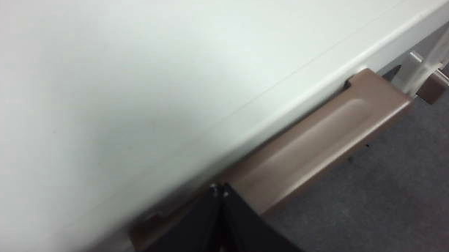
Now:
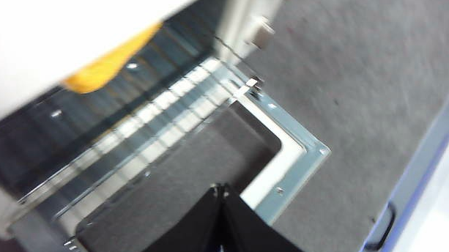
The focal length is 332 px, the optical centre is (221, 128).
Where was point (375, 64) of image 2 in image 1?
out of view
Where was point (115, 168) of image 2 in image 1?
hidden
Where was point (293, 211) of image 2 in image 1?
out of view
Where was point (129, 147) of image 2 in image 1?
hidden
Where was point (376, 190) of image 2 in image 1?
out of view
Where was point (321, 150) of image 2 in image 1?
out of view
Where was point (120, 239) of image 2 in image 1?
out of view
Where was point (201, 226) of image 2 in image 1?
on the gripper
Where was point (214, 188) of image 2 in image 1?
on the gripper
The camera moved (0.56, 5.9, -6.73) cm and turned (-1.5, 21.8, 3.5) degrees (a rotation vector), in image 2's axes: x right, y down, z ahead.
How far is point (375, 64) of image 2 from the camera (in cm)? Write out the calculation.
Same point in image 1: out of view, so can't triangulate
Depth ~ 53.0 cm
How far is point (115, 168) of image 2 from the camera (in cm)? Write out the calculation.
Same point in image 1: hidden, so can't triangulate
Depth ~ 36.6 cm
